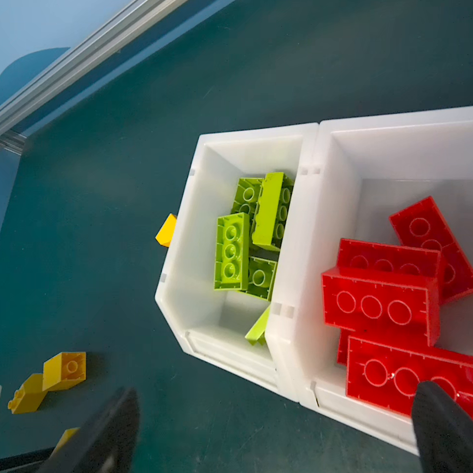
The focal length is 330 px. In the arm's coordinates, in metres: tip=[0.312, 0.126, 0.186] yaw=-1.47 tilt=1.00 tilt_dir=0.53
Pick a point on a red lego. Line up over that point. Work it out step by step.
Red lego: pixel (389, 367)
Where the gripper would land: (367, 385)
Offset right in the picture: about 0.013 m
Offset up in the picture: about 0.008 m
Picture right, in the arm's axes = (cos(yaw), sin(yaw)) = (cos(-1.47), sin(-1.47)) = (0.101, -0.995)
Picture up, in the arm's axes = (-sin(yaw), cos(yaw)) = (0.995, 0.101)
Move = offset right * picture right + offset up * picture up = 0.013 * (0.101, -0.995) + 0.008 * (0.995, 0.101) = (0.009, -0.012) m
New position = tip + move = (0.312, 0.126) + (0.009, -0.012) = (0.321, 0.114) m
Length of the move = sqrt(0.009^2 + (-0.012)^2) = 0.015 m
Lined up before the move (within 0.02 m)? 0.015 < 0.02, so yes
